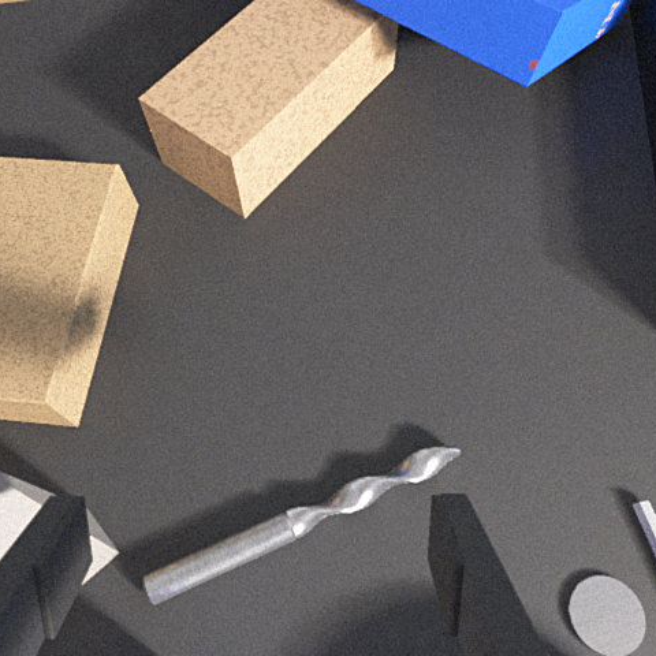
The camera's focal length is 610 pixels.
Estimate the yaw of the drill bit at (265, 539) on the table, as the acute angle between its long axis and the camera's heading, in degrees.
Approximately 67 deg

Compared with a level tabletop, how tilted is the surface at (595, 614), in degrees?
Approximately 0 deg

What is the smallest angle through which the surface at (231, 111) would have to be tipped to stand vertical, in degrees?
Approximately 90 deg

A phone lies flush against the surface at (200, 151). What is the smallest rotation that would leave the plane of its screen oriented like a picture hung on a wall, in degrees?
Approximately 0 deg

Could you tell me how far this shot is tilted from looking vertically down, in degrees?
Approximately 25 deg

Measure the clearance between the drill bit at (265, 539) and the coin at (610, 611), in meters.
Approximately 0.049 m

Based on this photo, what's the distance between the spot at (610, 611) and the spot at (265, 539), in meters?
Approximately 0.100 m

